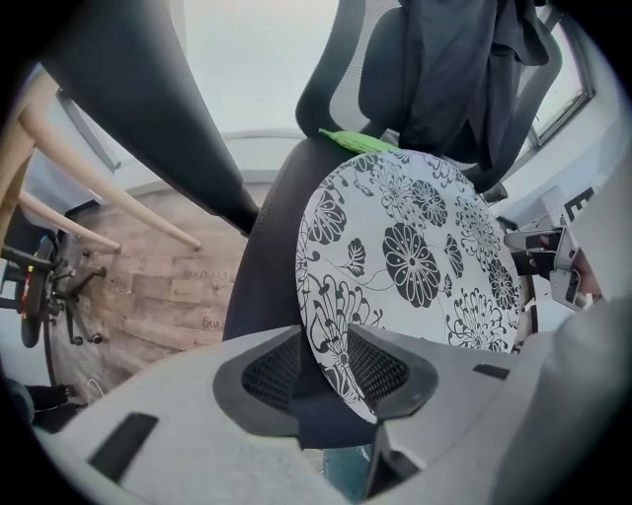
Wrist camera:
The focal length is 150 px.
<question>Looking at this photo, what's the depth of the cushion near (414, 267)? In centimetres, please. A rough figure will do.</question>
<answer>Approximately 16 centimetres.</answer>
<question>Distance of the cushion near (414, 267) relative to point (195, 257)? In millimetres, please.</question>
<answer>Looks like 784 millimetres.</answer>
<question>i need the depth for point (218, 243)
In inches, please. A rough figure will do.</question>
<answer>Somewhere near 24 inches.</answer>
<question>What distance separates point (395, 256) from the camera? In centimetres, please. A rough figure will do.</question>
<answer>15 centimetres or so.</answer>
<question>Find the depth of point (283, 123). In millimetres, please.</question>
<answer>Around 683 millimetres.</answer>
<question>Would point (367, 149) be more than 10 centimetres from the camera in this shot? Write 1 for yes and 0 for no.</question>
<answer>1</answer>
